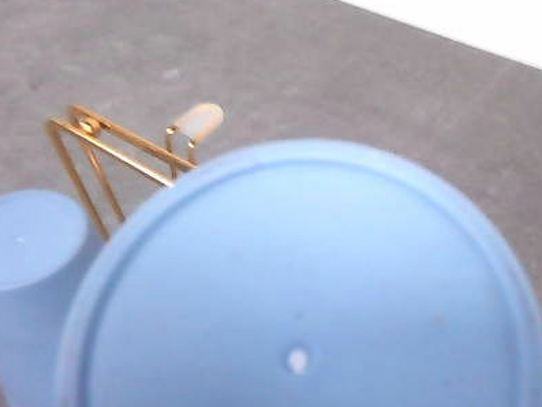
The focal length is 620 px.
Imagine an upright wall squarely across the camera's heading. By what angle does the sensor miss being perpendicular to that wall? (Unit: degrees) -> 42°
